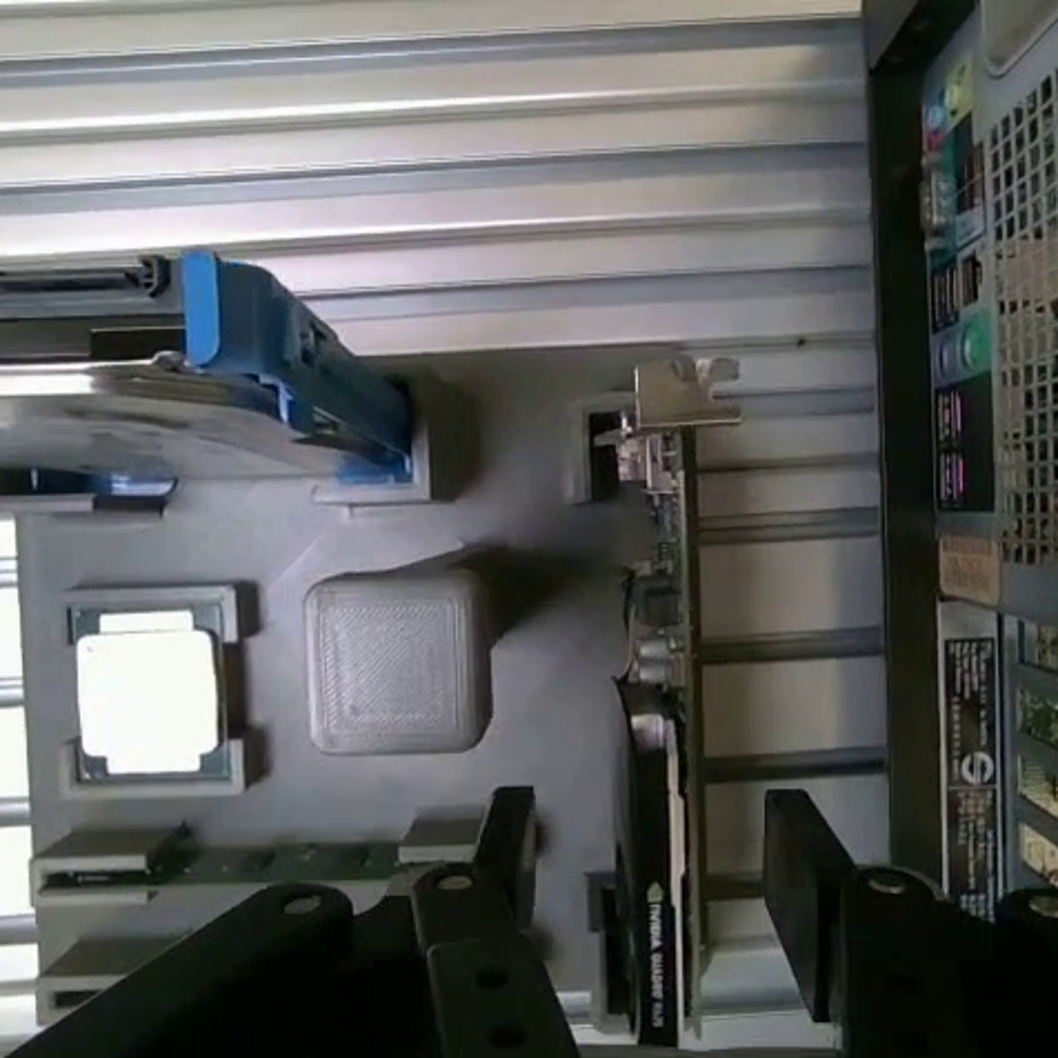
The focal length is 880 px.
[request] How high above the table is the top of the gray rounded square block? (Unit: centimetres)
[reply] 14.3
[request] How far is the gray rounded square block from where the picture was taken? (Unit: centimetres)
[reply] 14.0
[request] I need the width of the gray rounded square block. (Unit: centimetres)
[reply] 2.9
